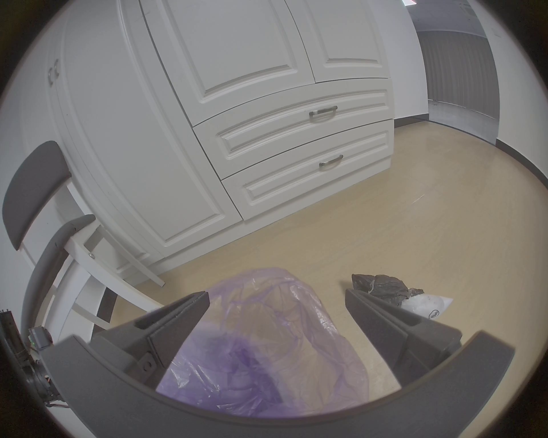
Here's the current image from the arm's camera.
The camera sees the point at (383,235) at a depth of 16in.
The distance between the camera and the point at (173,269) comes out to 24in.
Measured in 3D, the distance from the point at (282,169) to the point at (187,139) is 12in.
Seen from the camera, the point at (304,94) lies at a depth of 14in.
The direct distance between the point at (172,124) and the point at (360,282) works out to 24in.
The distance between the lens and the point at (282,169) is 19in.
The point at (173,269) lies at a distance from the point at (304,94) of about 35in.
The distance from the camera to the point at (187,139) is 14in.
